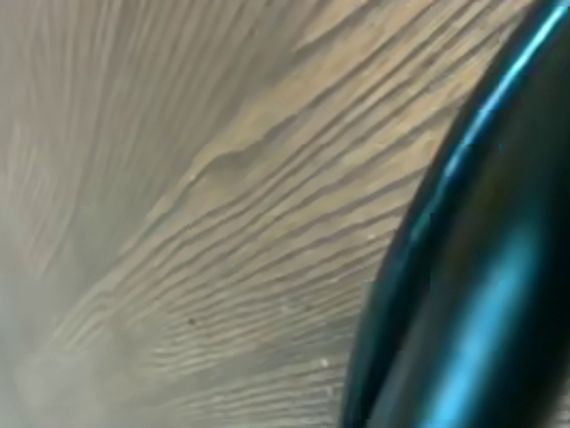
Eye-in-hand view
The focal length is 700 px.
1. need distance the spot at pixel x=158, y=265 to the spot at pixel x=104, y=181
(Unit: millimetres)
roughly 58 mm
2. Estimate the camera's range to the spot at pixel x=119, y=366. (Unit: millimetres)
roughly 436 mm
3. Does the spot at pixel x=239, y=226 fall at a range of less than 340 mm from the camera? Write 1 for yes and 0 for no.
1
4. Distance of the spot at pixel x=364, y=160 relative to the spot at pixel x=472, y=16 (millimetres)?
roughly 52 mm
